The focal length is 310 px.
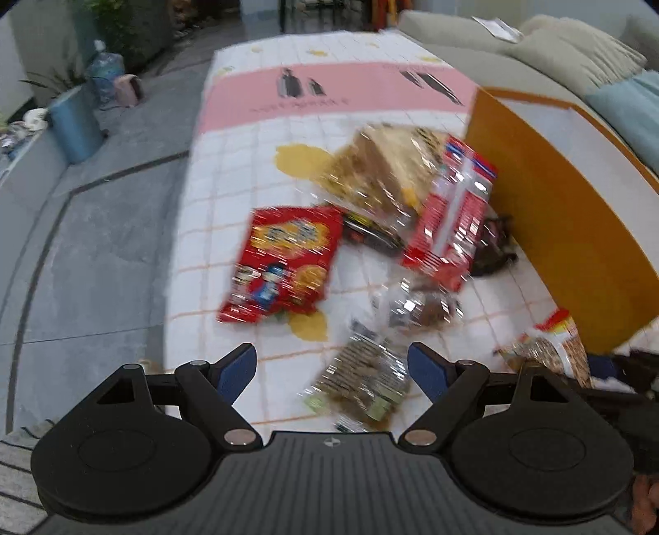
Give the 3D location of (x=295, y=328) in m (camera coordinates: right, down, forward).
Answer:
(-0.028, 0.041, 0.240)

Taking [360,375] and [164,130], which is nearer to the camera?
[360,375]

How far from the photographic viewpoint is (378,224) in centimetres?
27.5

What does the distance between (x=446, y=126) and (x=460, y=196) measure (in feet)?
0.82

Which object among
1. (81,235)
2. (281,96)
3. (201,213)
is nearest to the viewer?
(201,213)

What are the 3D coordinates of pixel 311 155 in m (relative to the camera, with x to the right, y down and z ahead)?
(-0.024, -0.151, 0.364)

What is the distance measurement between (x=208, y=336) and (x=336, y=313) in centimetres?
10.9

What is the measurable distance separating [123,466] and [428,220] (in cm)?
25.1

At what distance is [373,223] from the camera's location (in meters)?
0.27

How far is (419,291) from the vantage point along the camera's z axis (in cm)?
23.1

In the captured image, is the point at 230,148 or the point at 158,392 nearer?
the point at 158,392

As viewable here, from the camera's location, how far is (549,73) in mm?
662

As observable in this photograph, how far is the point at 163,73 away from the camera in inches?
73.39

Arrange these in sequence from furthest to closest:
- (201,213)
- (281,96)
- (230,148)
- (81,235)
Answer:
(81,235) → (281,96) → (230,148) → (201,213)

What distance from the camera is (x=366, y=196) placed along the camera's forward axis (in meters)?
0.29

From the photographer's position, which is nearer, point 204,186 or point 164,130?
point 204,186

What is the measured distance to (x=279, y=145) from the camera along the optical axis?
38.0 cm

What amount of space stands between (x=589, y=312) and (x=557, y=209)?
0.10 metres

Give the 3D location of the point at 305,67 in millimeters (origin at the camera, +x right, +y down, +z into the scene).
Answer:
(-58, -469, 576)

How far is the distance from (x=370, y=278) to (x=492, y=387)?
184 mm

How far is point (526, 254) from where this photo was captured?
0.905ft

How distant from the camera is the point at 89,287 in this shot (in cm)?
73.7

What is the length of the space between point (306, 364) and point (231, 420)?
0.16 metres
